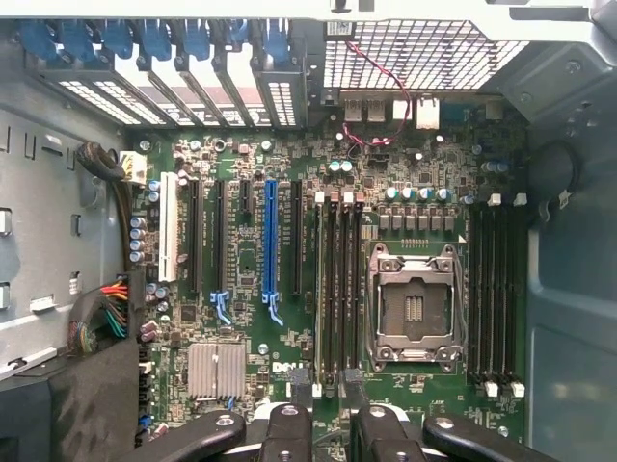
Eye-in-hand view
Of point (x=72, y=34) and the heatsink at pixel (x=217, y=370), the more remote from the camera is the heatsink at pixel (x=217, y=370).
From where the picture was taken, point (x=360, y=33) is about 7.8 in away.
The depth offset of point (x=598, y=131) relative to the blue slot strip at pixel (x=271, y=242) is -2.8 in.
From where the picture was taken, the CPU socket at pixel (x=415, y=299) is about 12.0 in away.
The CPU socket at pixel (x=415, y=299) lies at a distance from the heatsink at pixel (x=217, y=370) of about 6.6 in.
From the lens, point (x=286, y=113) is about 10.6 in away.
